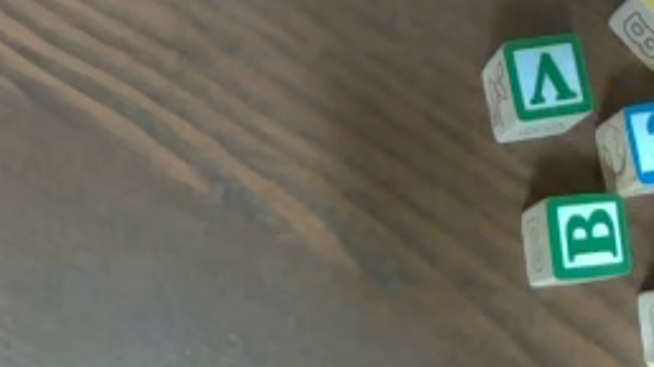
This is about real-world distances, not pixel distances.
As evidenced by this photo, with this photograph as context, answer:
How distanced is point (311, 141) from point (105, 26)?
8.5 centimetres

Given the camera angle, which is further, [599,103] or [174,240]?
[599,103]

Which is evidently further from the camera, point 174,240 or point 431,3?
point 431,3

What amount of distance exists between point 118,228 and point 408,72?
0.123m

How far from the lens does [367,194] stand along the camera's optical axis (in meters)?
0.317

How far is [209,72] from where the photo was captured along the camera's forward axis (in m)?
0.323

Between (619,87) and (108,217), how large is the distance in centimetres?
20.5

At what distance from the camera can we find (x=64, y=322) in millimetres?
302

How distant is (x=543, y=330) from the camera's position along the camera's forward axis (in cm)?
31.0

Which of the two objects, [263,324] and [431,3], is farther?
[431,3]

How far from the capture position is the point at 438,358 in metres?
0.306

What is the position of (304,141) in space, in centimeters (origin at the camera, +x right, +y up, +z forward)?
(-0.8, 1.5, 32.0)

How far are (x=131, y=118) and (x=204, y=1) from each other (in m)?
0.052

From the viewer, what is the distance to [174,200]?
0.312m

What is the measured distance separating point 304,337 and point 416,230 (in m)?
0.058

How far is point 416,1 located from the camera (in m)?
0.333

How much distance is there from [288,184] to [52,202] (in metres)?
0.083

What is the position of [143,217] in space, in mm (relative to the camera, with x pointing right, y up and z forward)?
(-65, -13, 310)

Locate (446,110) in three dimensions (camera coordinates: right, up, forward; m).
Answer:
(0.047, 0.028, 0.326)

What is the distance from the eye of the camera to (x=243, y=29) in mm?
327

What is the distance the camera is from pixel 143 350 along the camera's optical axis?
301mm
